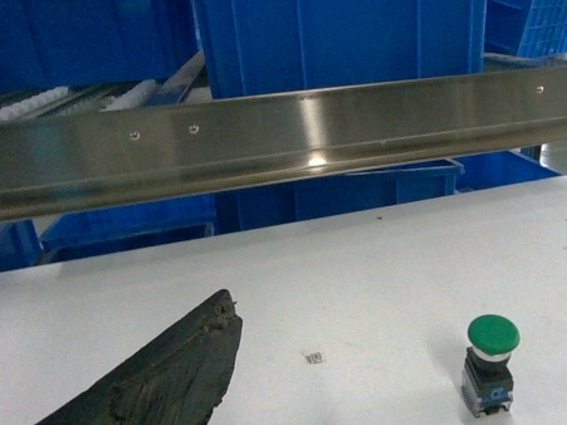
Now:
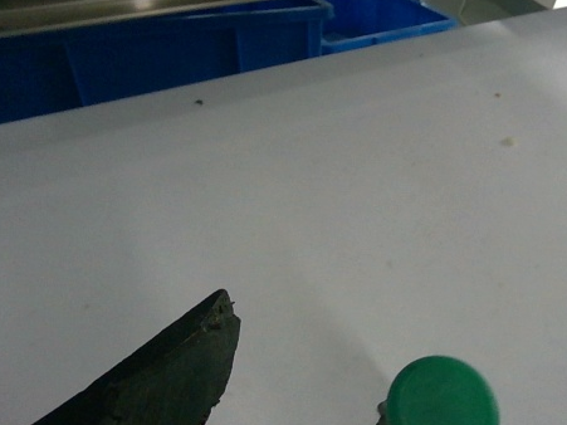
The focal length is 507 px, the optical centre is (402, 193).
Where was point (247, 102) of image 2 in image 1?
[406, 218]
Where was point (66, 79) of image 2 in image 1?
[292, 209]
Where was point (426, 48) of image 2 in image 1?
[521, 190]
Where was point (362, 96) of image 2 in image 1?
[476, 217]
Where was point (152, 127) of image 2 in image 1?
[355, 229]
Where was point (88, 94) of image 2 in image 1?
[302, 219]
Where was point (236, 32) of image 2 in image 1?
[397, 182]
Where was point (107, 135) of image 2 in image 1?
[332, 232]
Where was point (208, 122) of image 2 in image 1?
[384, 228]
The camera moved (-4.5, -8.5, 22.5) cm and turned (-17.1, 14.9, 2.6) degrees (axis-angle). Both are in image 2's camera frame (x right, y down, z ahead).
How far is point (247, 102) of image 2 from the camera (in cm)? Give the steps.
Match in image 1: (406, 218)
Lens distortion: small
With the camera's turn undone = (406, 218) rotated by (17.1, -14.9, -2.6) degrees = (266, 64)
Shift in y = 64 - 102 = -38 px
Pixels from centre = 64 - 193 = -129 px
Depth = (focal length · move down - pixels from centre · move ahead) / shift = (507 · (-8.5) - (-129) · 22.5) / (-38) = (-4309.5 - (-2902.5)) / (-38) = -1407 / (-38) = 37.0 cm
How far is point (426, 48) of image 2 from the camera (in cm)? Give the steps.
Match in image 1: (521, 190)
Lens distortion: small
With the camera's turn undone = (521, 190) rotated by (17.1, -14.9, -2.6) degrees = (385, 33)
Shift in x = 385 - 426 = -41 px
Pixels from centre = 385 - 402 = -17 px
Depth = (focal length · move right - pixels from centre · move ahead) / shift = (507 · (-4.5) - (-17) · 22.5) / (-41) = (-2281.5 - (-382.5)) / (-41) = -1899 / (-41) = 46.3 cm
